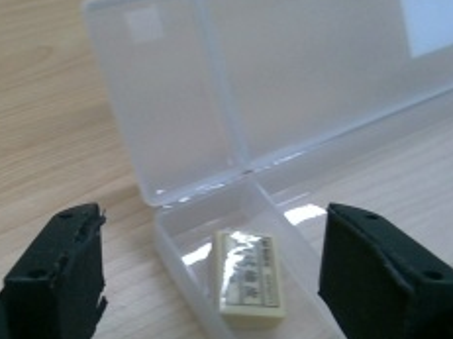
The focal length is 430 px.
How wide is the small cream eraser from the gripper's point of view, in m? 0.021 m
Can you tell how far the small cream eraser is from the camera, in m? 0.145 m
